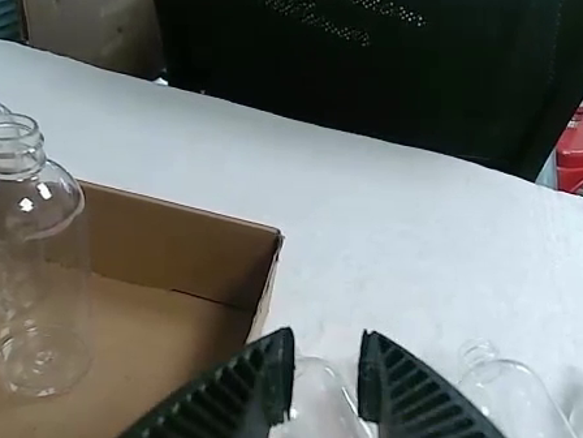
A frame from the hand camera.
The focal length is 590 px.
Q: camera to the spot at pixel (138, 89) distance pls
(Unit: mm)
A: 469 mm
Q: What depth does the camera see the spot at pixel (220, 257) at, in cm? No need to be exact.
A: 28 cm
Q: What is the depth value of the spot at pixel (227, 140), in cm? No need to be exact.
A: 43 cm
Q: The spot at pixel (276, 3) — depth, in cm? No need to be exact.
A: 56 cm
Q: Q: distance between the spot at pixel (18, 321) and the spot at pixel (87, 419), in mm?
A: 46 mm
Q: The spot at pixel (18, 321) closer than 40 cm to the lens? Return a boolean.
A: true
